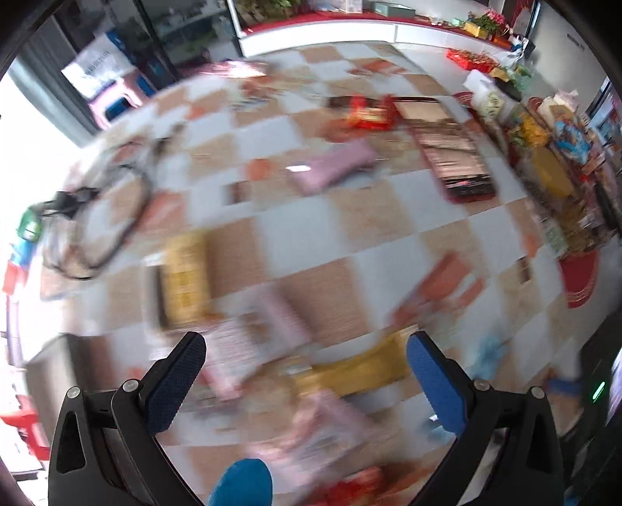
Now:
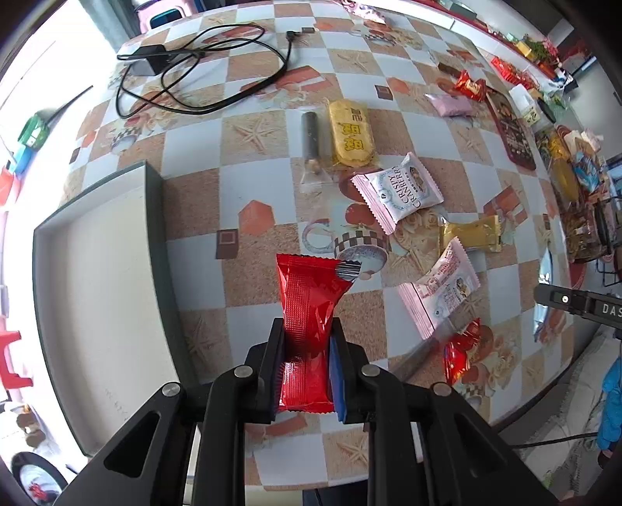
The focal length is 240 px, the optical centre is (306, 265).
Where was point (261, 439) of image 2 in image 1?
out of view
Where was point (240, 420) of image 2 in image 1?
on the gripper
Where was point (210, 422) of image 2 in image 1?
on the gripper
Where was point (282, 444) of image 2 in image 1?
out of view
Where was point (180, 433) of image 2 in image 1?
on the gripper
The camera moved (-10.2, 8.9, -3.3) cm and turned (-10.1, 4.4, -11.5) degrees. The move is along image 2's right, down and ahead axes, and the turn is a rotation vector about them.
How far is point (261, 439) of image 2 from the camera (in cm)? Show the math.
Same point in image 1: out of view, so can't triangulate
Depth ~ 18.5 cm
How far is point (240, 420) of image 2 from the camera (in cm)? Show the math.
Same point in image 1: it moves with the camera, so can't triangulate
Depth ~ 5.7 cm
